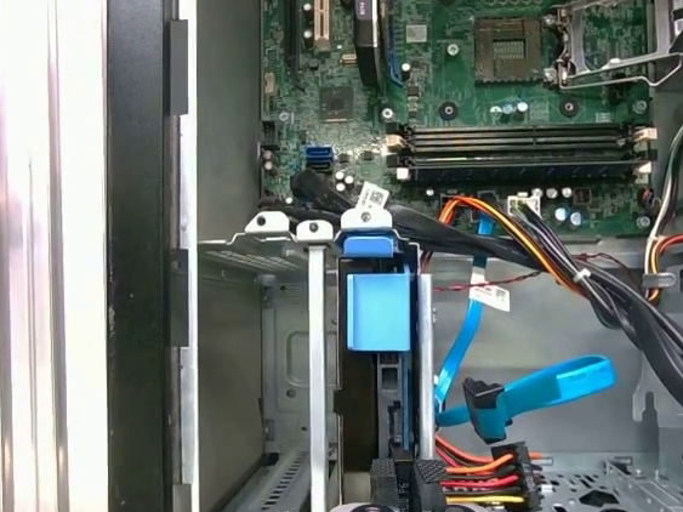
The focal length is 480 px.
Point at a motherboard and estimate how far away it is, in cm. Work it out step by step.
Pixel: (427, 100)
Edges: (264, 116), (651, 119)
Apparent size = sqrt((651 - 264)**2 + (119 - 116)**2) = 387 px
Real size ~ 24.2 cm
Depth = focal length * real size / apparent size = 480 * 24.2 / 387 = 30.0 cm
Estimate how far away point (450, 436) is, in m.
0.316
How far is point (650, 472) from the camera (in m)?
0.299
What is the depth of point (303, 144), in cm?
30.7
